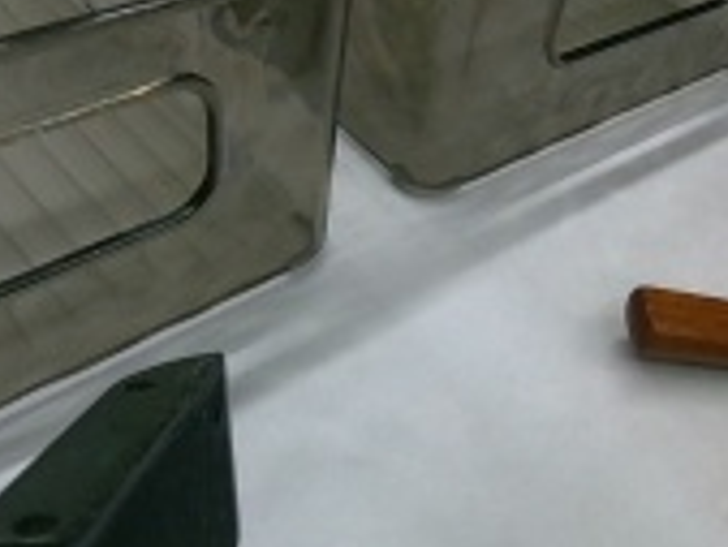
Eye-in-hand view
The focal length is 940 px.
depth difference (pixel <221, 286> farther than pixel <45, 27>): 6.3 cm
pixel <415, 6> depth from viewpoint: 21.1 cm
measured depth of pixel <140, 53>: 15.3 cm
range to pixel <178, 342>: 20.2 cm
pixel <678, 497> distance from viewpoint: 18.5 cm
